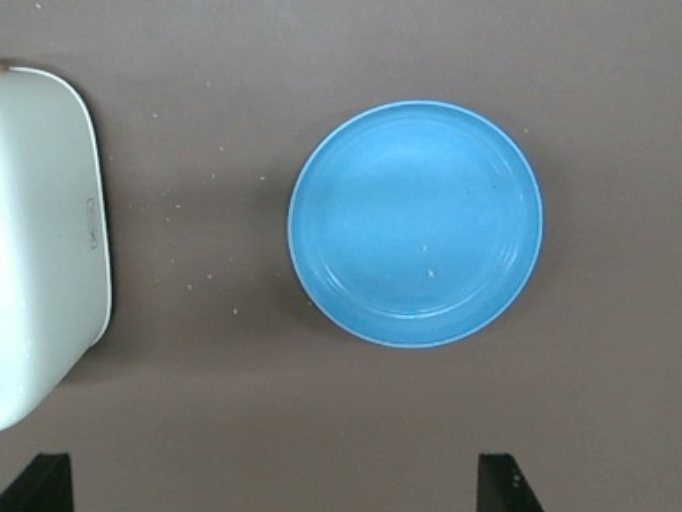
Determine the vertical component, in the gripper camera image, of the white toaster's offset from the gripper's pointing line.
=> 3.5 centimetres up in the wrist view.
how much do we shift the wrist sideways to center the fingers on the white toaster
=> Estimate: 17.1 centimetres to the left.
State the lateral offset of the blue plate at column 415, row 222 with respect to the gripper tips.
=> 8.5 centimetres to the right.
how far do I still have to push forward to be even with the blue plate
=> Estimated 39.0 centimetres.
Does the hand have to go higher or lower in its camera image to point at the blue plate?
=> Up, toward the blue plate.
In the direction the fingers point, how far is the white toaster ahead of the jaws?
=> About 24.1 centimetres, forward only.
